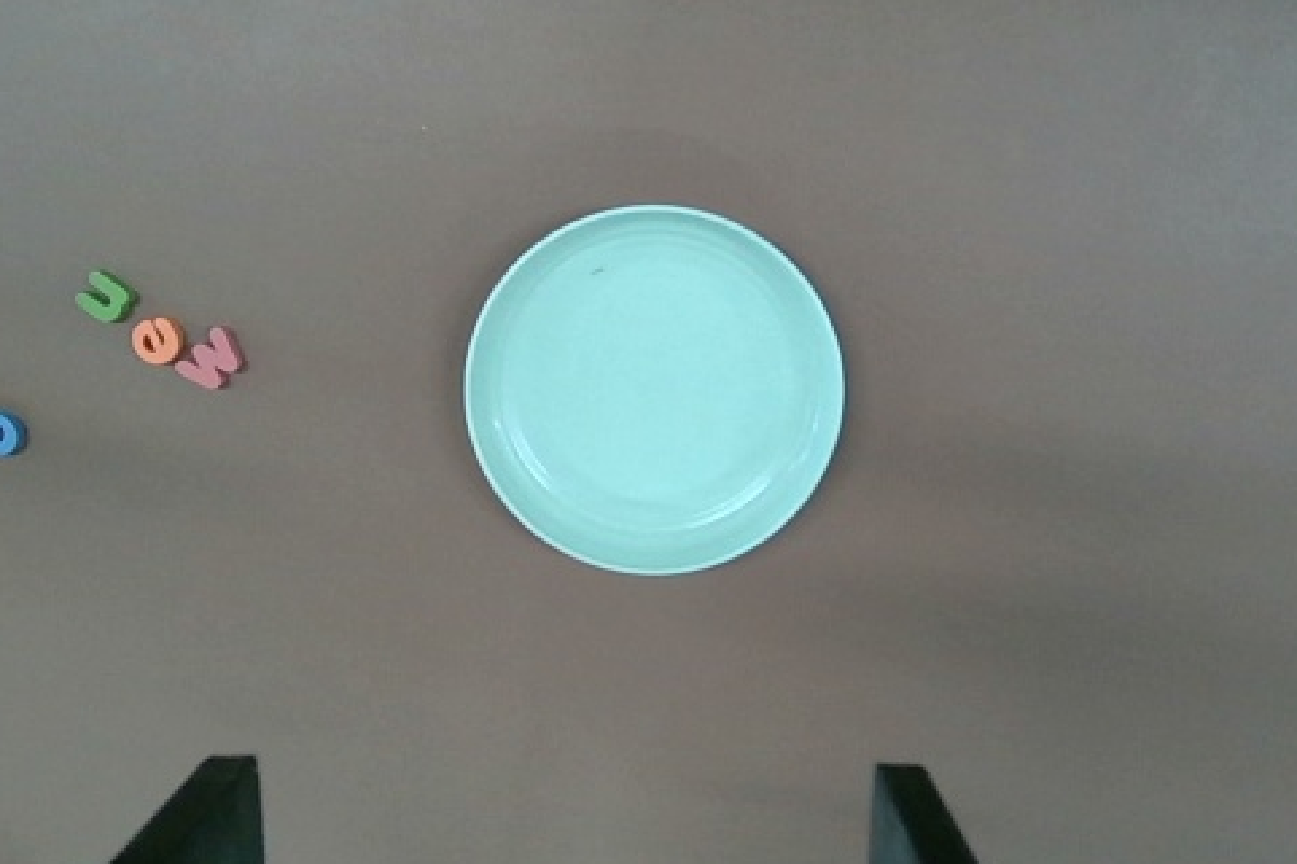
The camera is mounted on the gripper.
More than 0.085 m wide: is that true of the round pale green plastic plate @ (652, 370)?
Yes.
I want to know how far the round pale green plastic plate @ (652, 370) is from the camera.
I'd say 56.3 cm.
